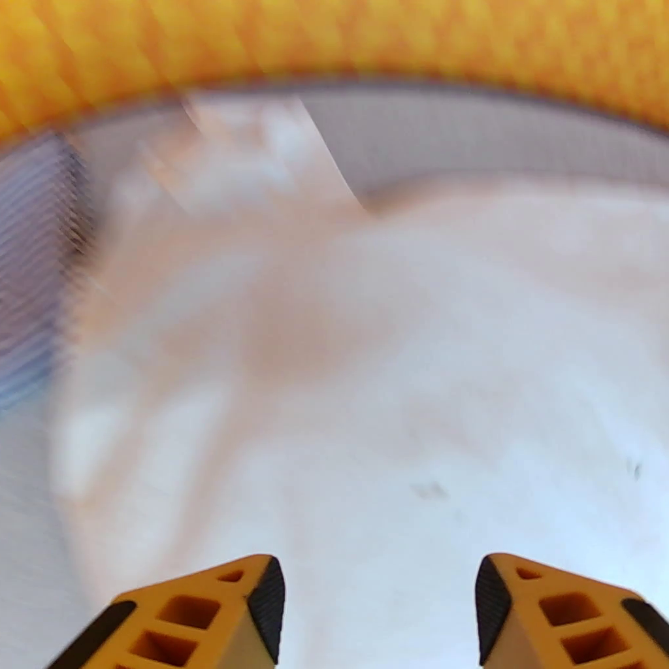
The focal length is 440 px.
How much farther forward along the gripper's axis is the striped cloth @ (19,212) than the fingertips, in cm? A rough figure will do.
19 cm
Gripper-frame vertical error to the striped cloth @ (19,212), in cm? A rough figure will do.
7 cm up
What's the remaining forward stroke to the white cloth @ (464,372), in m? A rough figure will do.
0.16 m
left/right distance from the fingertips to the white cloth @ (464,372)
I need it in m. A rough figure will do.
0.07 m to the right
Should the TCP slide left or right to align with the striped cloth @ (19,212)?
Left
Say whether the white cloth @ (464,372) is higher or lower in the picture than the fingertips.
Higher
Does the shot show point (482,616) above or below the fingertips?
Below
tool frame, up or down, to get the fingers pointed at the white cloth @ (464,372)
Down
